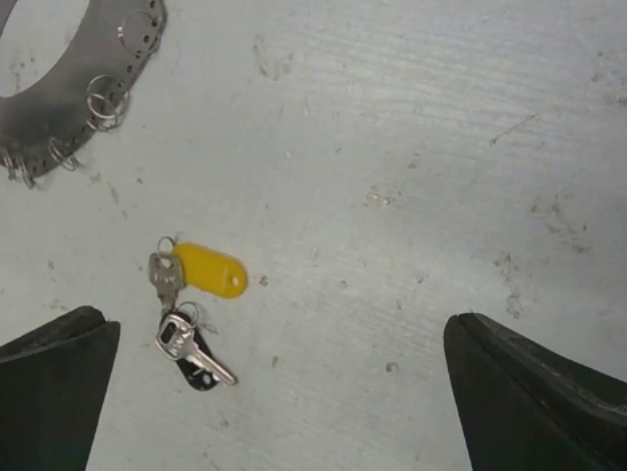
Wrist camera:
**Given the gripper's current pointing direction, how far ahead of the fingertips is the yellow-headed key seen at x=210, y=269?**
11 cm.

**Given the gripper's current pointing direction, how far ahead of the fingertips is the black-headed key seen at x=193, y=371?**
8 cm.

**Given the gripper's current pointing direction, how far ahead of the fingertips is the keys seen at x=179, y=332?**
9 cm.

